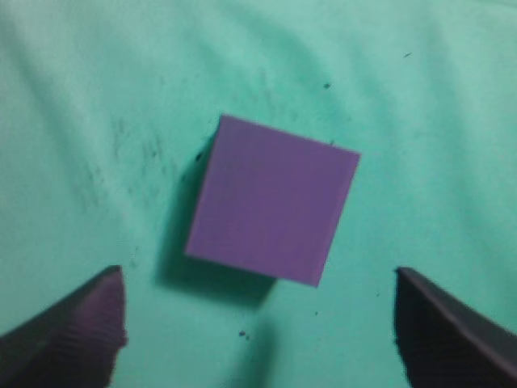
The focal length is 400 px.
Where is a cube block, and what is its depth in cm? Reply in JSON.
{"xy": [274, 198], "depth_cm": 14.9}
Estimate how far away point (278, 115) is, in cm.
19.7
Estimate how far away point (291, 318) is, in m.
0.21
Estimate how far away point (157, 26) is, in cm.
19.0
